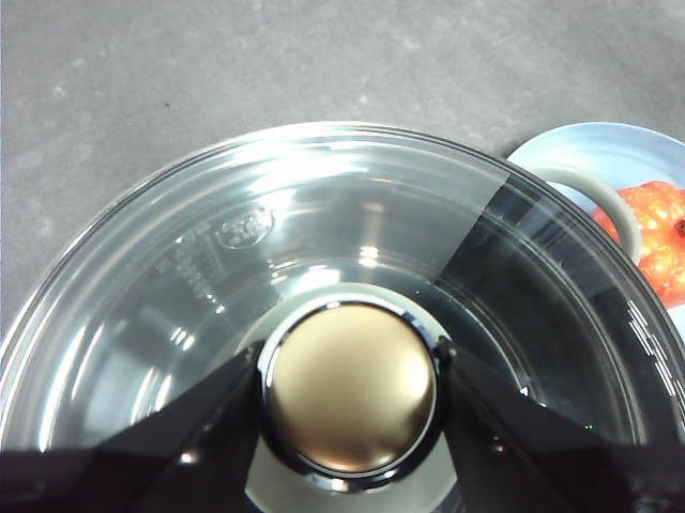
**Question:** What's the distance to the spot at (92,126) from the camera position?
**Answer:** 38.0 centimeters from the camera.

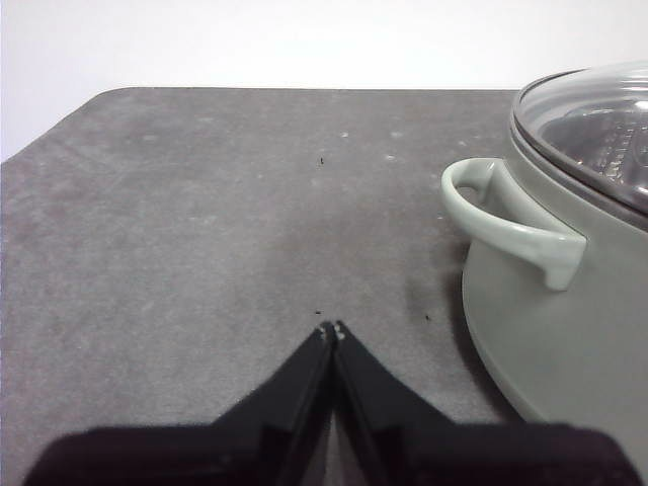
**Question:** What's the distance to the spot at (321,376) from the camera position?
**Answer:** 10.2 centimeters from the camera.

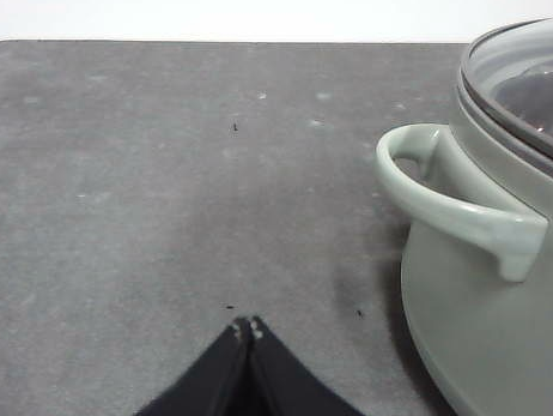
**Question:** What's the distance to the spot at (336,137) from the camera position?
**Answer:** 49.9 centimeters from the camera.

